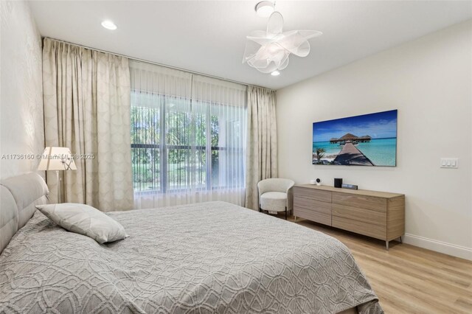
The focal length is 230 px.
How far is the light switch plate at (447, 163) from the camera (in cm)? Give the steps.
Edge pixels: (439, 163), (458, 163)
Real size ≈ 21.8 cm
Size in the image = 458 - 439 = 19 px
Depth = focal length * real size / size in the image = 230 * 21.8 / 19 = 263.9 cm
